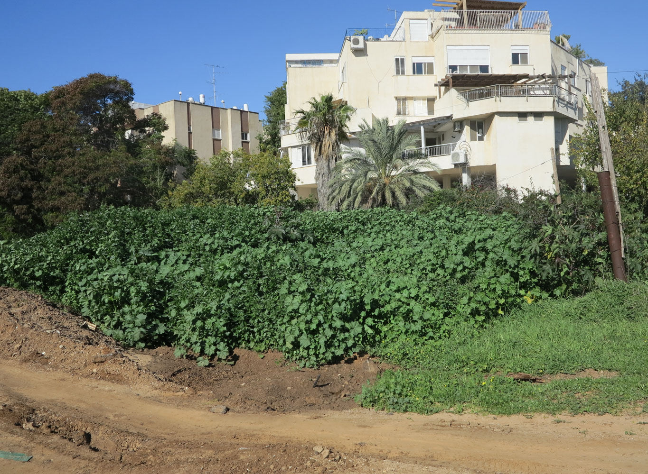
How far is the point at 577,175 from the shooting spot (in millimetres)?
24703

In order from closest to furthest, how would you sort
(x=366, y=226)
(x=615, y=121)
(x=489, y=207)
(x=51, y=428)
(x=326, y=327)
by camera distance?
(x=51, y=428) < (x=326, y=327) < (x=366, y=226) < (x=489, y=207) < (x=615, y=121)

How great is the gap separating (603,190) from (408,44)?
27.3m

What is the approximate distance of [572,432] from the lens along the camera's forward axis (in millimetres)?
4934

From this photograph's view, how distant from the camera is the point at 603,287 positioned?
8.67m

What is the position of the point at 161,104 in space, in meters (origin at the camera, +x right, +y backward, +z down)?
(-13.18, -43.03, -10.73)

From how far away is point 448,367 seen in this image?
6.66 metres

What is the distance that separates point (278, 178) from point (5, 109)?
15.7 metres

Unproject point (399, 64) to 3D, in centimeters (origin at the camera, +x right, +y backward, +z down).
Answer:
(482, -3366, -1096)

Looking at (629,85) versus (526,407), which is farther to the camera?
(629,85)

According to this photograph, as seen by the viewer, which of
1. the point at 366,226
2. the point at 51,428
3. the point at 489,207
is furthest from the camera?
the point at 489,207

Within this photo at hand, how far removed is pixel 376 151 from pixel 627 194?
33.4 feet

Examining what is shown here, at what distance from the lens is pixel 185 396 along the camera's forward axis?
626cm

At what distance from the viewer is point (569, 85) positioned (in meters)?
30.8

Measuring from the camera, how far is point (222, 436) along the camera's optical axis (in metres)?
5.08

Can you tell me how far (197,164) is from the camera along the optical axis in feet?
108

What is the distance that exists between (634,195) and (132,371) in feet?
64.1

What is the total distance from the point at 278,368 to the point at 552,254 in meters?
4.95

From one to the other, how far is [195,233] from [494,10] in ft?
94.7

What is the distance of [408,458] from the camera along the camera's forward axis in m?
4.54

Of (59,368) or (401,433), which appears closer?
(401,433)

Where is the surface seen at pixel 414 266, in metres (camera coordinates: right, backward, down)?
(1.50, -8.81, 0.49)

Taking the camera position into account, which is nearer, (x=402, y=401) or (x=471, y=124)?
(x=402, y=401)
